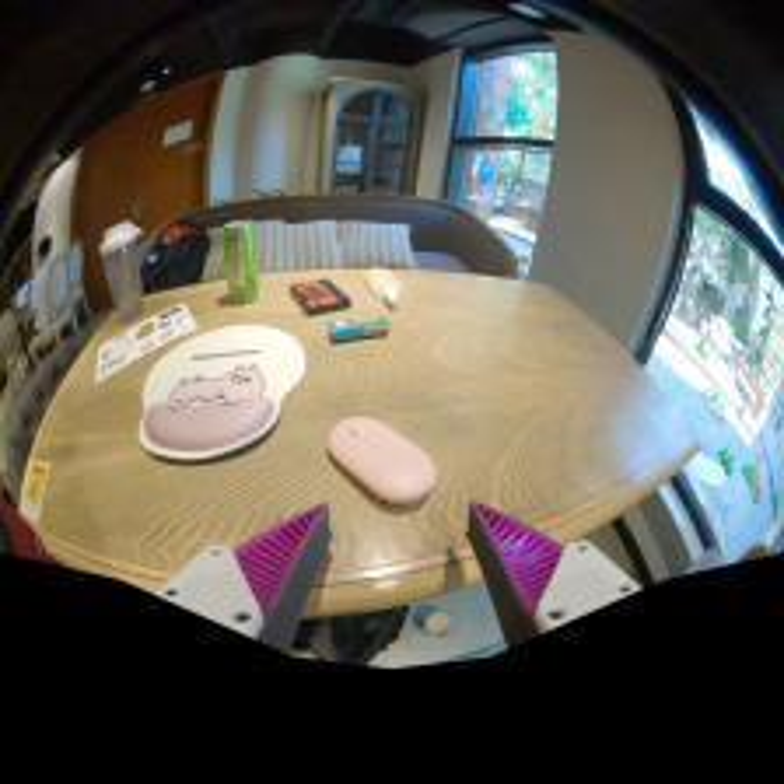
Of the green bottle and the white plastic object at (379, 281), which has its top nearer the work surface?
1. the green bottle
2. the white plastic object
2. the white plastic object
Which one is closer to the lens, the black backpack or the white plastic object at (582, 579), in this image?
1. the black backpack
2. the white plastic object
2. the white plastic object
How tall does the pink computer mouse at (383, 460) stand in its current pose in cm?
2.2 cm
